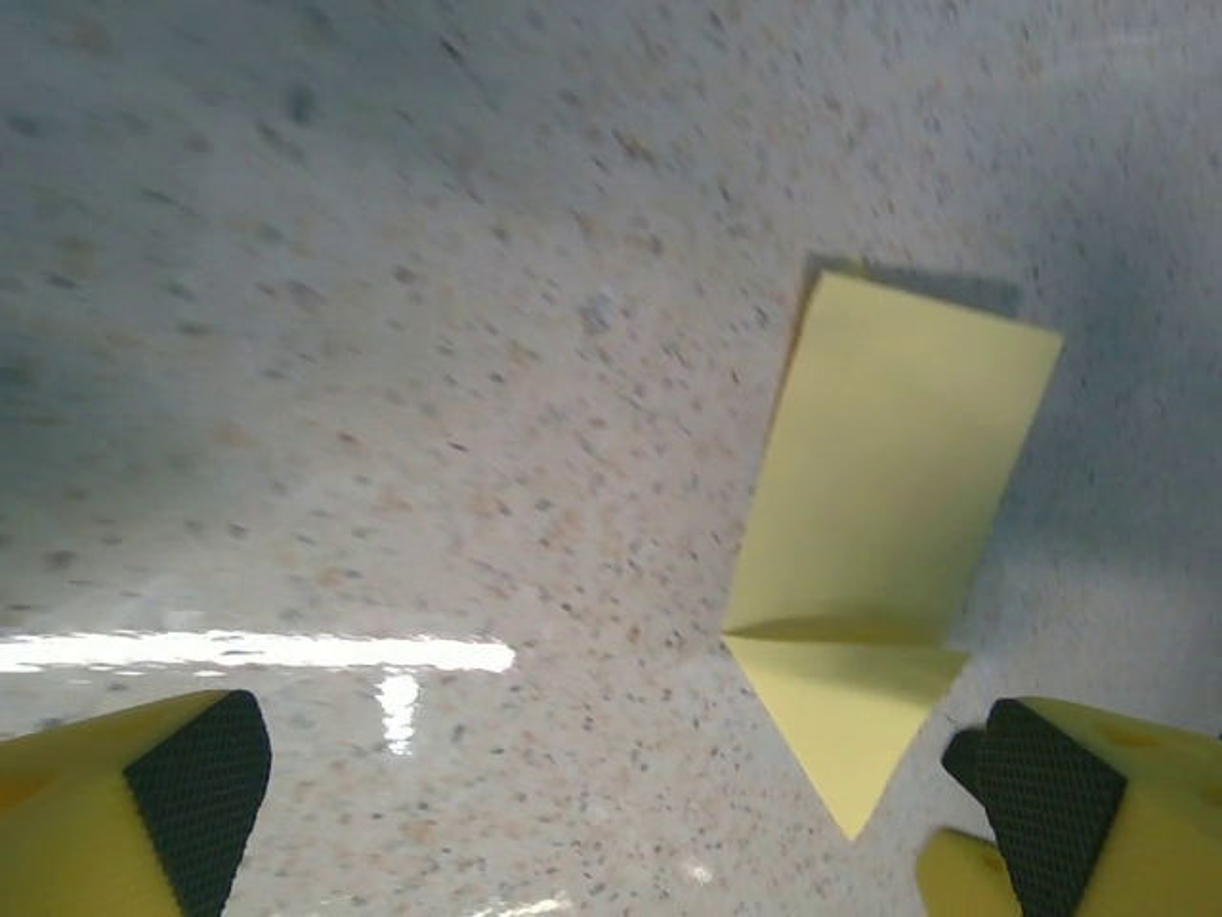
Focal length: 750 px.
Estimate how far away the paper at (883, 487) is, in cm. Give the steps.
Physical size ≈ 15.1 cm
Opposite edges: (801, 762), (940, 302)
Size in pixels = √((940 − 801)² + (762 − 302)²) = 481 px
Distance = focal length × physical size / size in pixels = 750 × 15.1 / 481 = 23.5 cm
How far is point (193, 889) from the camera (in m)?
0.08
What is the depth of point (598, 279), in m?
0.15
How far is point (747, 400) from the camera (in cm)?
18.2
